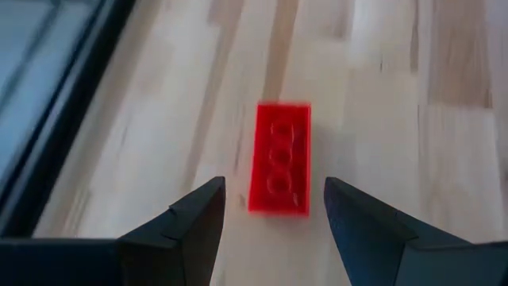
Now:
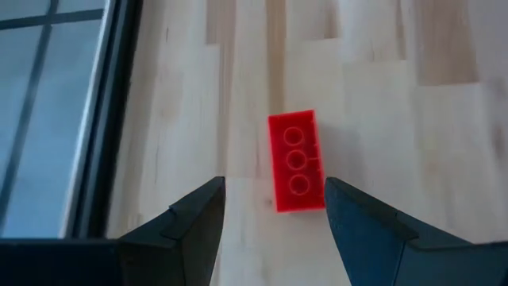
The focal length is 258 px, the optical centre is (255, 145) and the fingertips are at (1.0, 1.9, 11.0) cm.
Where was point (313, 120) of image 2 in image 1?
[307, 116]
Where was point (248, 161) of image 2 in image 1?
[226, 151]
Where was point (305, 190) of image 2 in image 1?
[286, 190]
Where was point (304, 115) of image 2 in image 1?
[298, 109]
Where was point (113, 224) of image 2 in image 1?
[55, 199]
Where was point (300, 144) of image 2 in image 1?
[288, 139]
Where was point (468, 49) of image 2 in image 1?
[484, 75]
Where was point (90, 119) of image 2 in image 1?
[57, 78]
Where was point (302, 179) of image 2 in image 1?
[284, 178]
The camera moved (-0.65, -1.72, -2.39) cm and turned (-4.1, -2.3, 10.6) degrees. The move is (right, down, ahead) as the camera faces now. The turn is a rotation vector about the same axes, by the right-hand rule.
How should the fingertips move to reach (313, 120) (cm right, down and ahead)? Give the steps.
In image 1: (307, 116)
Lens distortion: small
With the camera's turn undone = (307, 116) rotated by (4.1, 2.3, -10.6) degrees = (310, 87)
Disparity in y = 87 − 120 = -33 px
Pixels from centre = 87 − 145 = -58 px
Depth = (focal length × move down − pixels from centre × move ahead) / disparity = (258 × (-1.72) − (-58) × (-2.39)) / (-33) = (-443.76 − 138.62) / (-33) = -582.38 / (-33) = 17.6 cm
Right of the camera = (x − centre x) × depth / focal length = (313 − 255) × 17.6 / 258 = 4.0 cm
Down from the camera = (y − centre y) × depth / focal length = (120 − 145) × 17.6 / 258 = -1.7 cm
From the fingertips = (right, down, depth) − fingertips = (4.0, -1.7, 17.6) − (1.0, 1.9, 11.0) = (3.0, -3.6, 6.6) cm
Would closing now pinch that exact spot? no
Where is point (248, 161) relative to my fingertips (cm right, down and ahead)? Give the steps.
In image 1: (226, 151)
Lens distortion: small
With the camera's turn undone = (226, 151) rotated by (4.1, 2.3, -10.6) degrees = (236, 137)
Disparity in y = 137 − 161 = -24 px
Pixels from centre = 137 − 145 = -8 px
Depth = (focal length × move down − pixels from centre × move ahead) / disparity = (258 × (-1.72) − (-8) × (-2.39)) / (-24) = (-443.76 − 19.12) / (-24) = -462.88 / (-24) = 19.3 cm
Right of the camera = (x − centre x) × depth / focal length = (248 − 255) × 19.3 / 258 = -0.5 cm
Down from the camera = (y − centre y) × depth / focal length = (161 − 145) × 19.3 / 258 = 1.2 cm
From the fingertips = (right, down, depth) − fingertips = (-0.5, 1.2, 19.3) − (1.0, 1.9, 11.0) = (-1.5, -0.7, 8.3) cm
Would closing now pinch that exact spot? no
